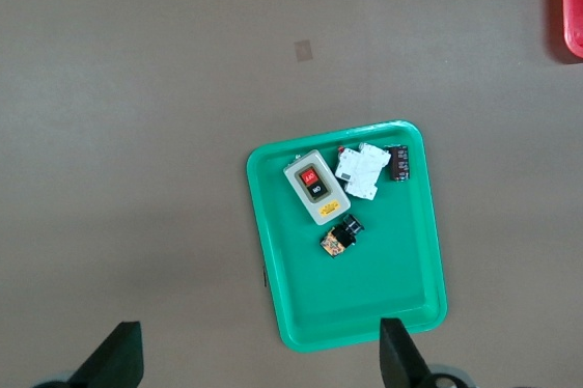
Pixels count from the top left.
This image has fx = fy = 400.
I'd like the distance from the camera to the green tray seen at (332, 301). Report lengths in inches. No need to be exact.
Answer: About 25 in.
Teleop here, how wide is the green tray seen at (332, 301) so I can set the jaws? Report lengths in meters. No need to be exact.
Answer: About 0.27 m.
